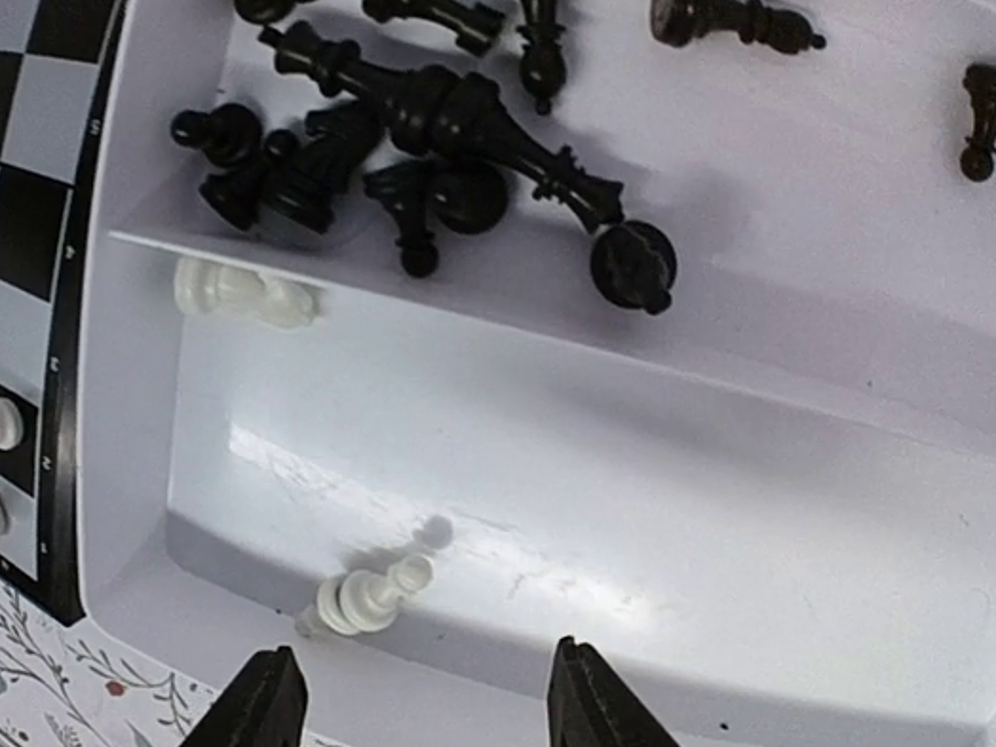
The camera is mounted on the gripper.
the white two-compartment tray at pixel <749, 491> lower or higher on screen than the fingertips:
higher
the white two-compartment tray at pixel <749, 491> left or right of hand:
right
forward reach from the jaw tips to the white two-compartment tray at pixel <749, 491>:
1.6 inches
